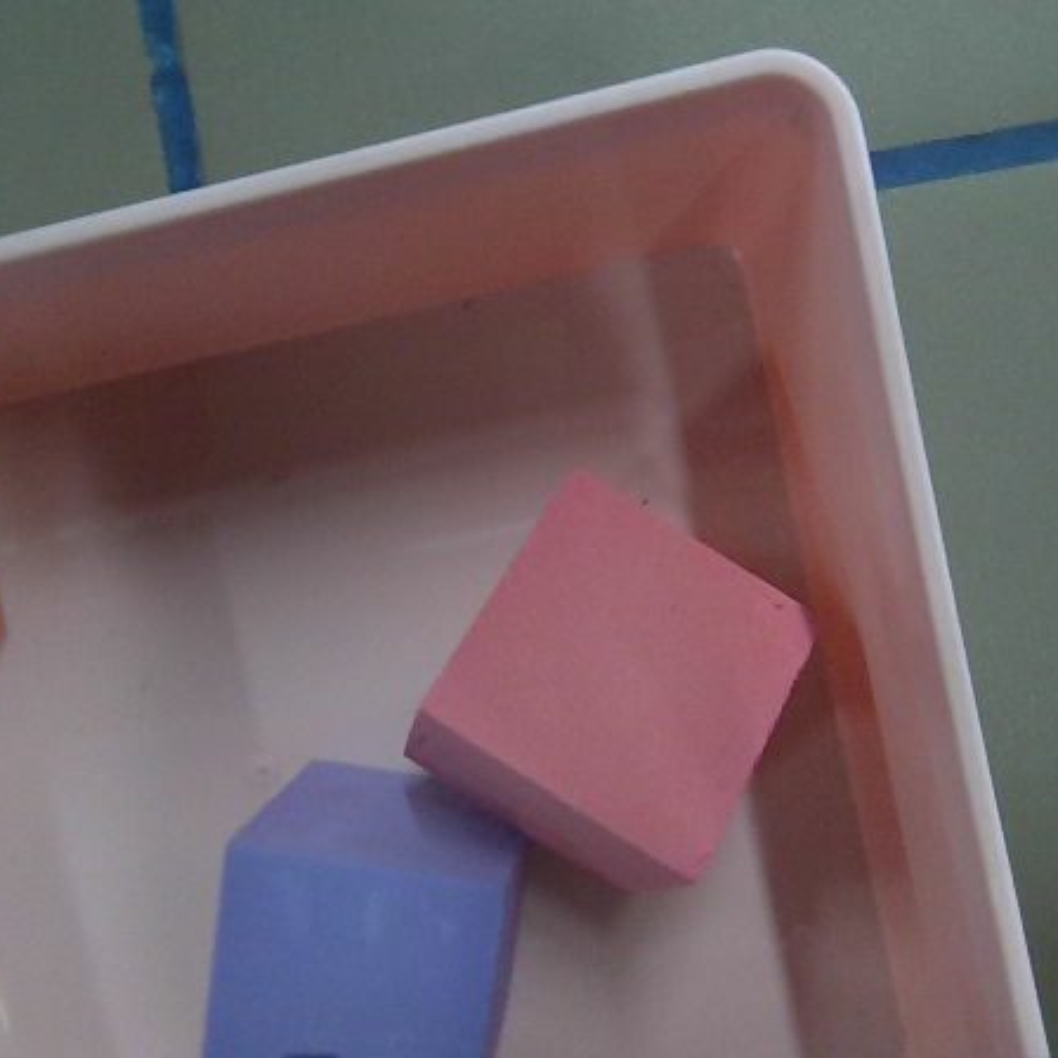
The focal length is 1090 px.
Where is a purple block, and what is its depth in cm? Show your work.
Location: (371, 886)
Edge pixels: (222, 904), (511, 939)
Size in the image = √((511 - 222)² + (939 - 904)²) = 291 px
True size ≈ 6.2 cm
Depth = focal length · true size / size in the image = 1090 · 6.2 / 291 = 23.2 cm
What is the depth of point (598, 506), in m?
0.231
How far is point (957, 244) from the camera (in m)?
0.280
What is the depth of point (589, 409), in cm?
28.4
